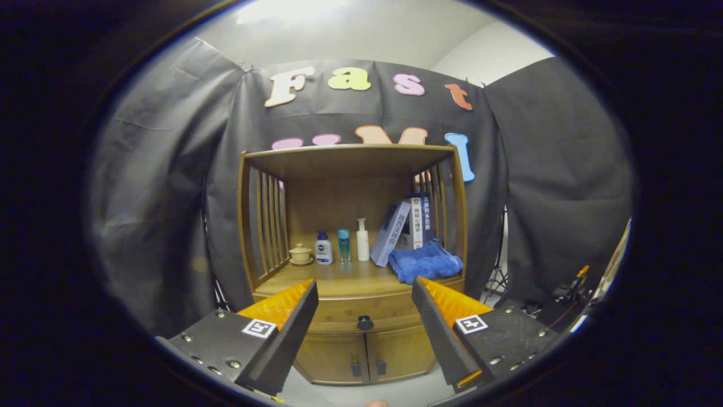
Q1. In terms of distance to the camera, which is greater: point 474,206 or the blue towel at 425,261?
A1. Point 474,206

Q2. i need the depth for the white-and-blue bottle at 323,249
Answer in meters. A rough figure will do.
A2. ~0.64 m

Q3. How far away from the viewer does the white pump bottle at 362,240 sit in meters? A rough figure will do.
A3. ~0.69 m

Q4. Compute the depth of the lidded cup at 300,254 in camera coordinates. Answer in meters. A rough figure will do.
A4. ~0.63 m

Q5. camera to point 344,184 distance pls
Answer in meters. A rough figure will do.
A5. ~0.75 m

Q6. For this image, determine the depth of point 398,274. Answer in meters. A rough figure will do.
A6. ~0.45 m

